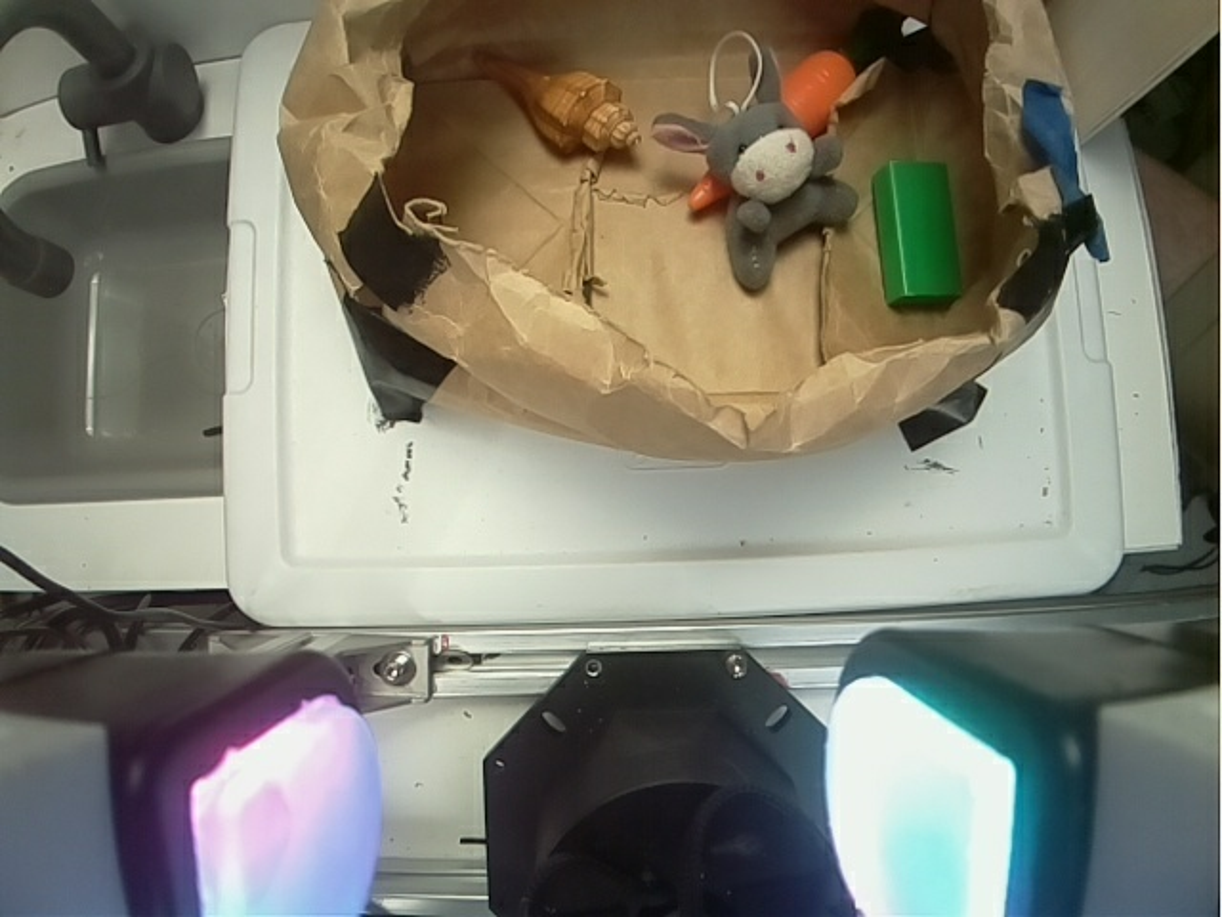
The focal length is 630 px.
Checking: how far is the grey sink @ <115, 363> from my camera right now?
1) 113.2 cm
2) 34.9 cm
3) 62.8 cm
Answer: 2) 34.9 cm
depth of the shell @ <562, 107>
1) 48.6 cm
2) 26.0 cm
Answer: 2) 26.0 cm
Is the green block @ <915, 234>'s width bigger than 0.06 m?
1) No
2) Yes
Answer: 1) No
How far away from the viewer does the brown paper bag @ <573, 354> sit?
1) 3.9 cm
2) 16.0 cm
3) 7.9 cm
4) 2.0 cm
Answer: 2) 16.0 cm
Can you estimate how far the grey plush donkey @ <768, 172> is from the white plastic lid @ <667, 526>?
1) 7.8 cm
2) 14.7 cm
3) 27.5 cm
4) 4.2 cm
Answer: 2) 14.7 cm
